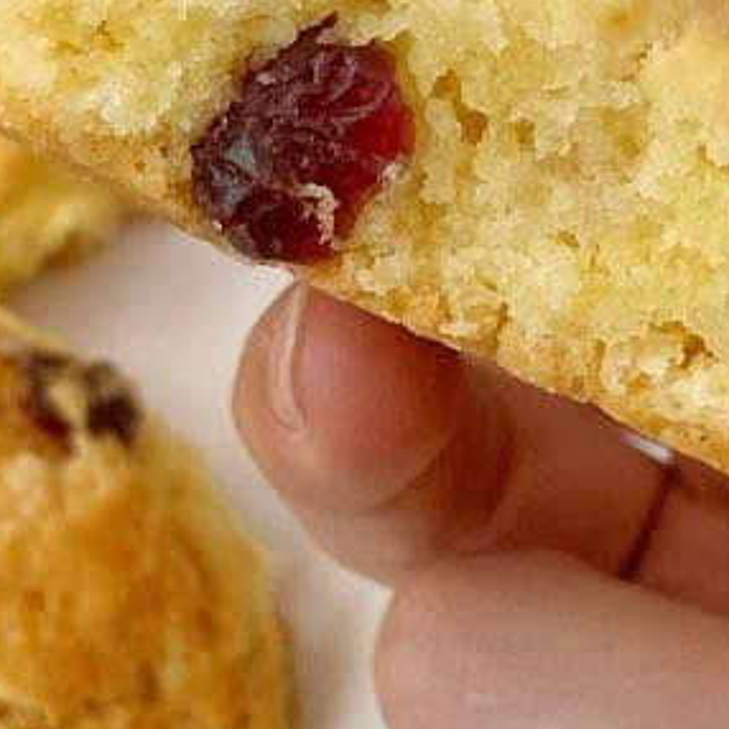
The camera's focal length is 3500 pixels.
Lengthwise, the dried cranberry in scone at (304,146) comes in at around 0.6 inches.
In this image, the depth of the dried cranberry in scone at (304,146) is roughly 8.3 inches.
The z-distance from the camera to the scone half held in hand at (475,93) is 8.3 inches.
